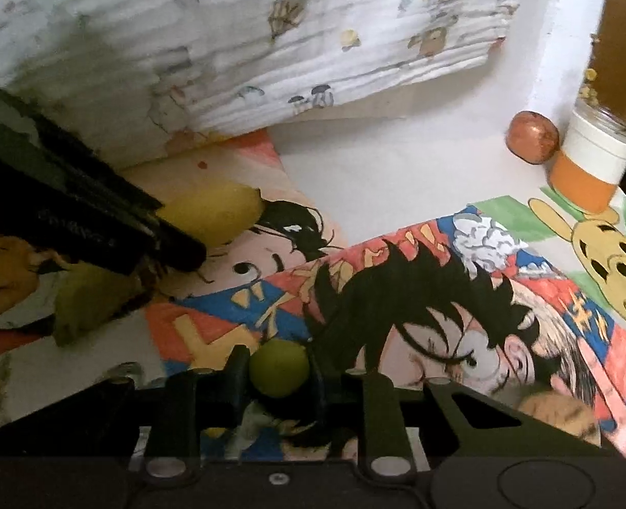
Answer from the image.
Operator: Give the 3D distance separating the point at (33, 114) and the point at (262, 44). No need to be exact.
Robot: 154 millimetres
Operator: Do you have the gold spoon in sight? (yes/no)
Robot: no
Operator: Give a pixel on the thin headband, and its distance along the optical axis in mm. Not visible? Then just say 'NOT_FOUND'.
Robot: NOT_FOUND
